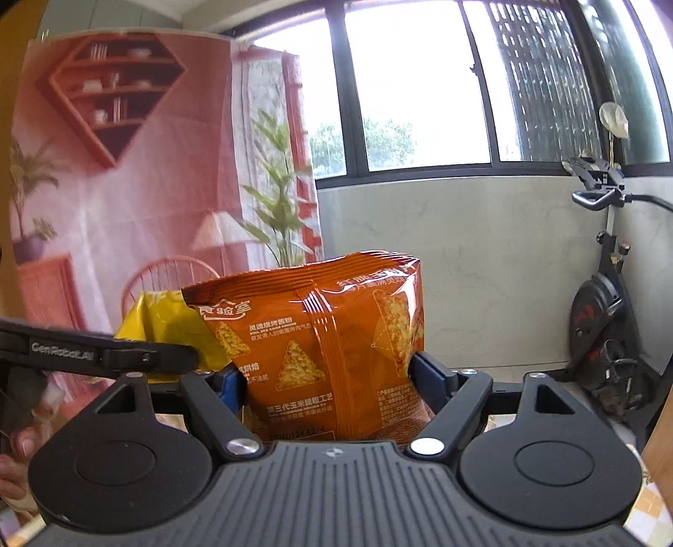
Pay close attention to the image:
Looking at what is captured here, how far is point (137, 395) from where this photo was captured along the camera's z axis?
0.070m

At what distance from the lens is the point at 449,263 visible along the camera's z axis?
4.712 ft

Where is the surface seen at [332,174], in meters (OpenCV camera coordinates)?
(-0.005, -0.571, 1.661)

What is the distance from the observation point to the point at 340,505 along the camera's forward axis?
0.136 ft

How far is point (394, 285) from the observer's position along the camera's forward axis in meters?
0.126

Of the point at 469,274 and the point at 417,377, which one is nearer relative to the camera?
the point at 417,377

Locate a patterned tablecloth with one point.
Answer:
(648, 513)

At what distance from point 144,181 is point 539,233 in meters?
1.647

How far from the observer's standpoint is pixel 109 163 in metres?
0.752

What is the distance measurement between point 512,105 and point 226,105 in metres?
1.407

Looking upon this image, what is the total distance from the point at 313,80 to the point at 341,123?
337 mm

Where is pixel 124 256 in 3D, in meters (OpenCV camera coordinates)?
(-0.654, -0.069, 0.825)

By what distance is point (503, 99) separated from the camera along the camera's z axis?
1.282 metres

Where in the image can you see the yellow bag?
(168, 324)

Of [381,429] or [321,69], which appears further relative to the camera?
[321,69]

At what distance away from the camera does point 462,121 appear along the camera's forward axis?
54.34 inches

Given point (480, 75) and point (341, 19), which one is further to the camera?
point (341, 19)

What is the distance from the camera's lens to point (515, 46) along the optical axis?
1.161 metres

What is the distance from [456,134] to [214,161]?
3.853 ft
